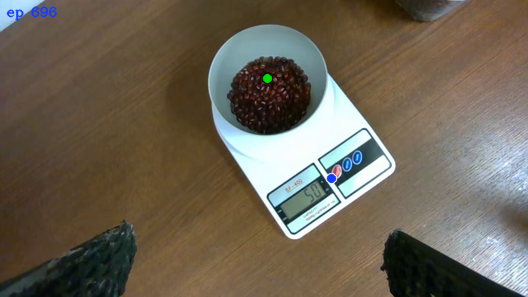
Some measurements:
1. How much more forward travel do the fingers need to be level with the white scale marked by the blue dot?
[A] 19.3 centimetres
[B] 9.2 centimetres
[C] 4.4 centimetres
[A]
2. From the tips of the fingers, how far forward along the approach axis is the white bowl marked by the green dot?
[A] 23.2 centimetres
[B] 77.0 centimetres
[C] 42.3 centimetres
[A]
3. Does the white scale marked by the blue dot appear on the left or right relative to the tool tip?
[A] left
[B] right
[B]
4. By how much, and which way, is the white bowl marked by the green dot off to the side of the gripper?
Right by 0.4 centimetres
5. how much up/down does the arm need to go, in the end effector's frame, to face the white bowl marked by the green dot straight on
Up by 1.1 centimetres
